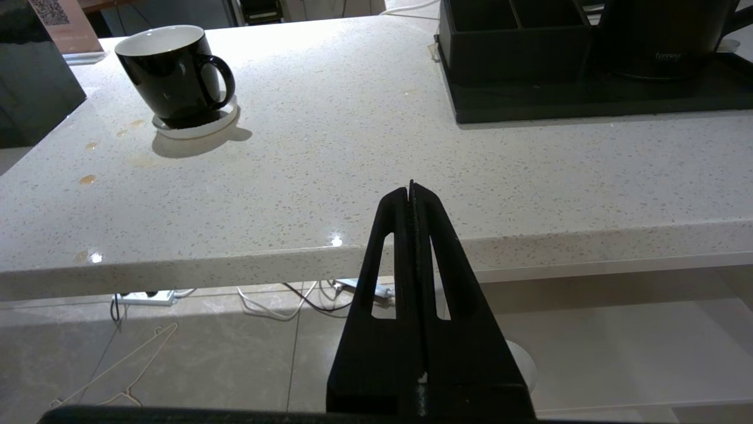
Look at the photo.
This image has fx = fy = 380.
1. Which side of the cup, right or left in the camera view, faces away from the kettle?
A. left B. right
A
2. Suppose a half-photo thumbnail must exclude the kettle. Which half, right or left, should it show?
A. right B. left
B
